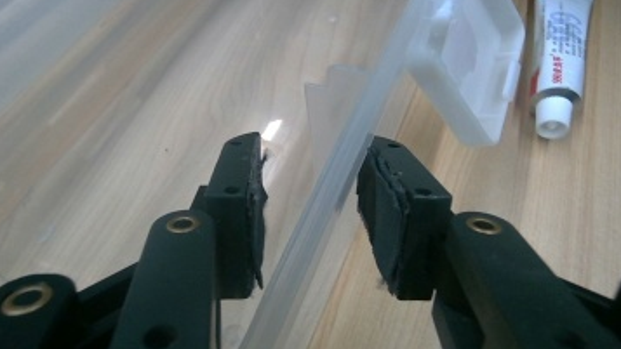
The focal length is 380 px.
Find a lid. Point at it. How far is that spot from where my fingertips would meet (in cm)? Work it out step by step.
Where the fingertips would meet: pixel (319, 178), depth ≈ 11.2 cm
Lid: pixel (555, 106), depth ≈ 18.2 cm
Forward = object depth - fingertip depth = 18.2 - 11.2 = 7.0 cm
Right of the fingertips ≈ 12.1 cm
Down from the fingertips ≈ -3.4 cm
Straight-line distance = √(forward² + right² + down²) = √(7.0² + 12.1² + (-3.4)²) = 14.4 cm
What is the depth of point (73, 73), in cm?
26.3
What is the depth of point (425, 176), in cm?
8.5
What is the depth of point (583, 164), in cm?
18.4
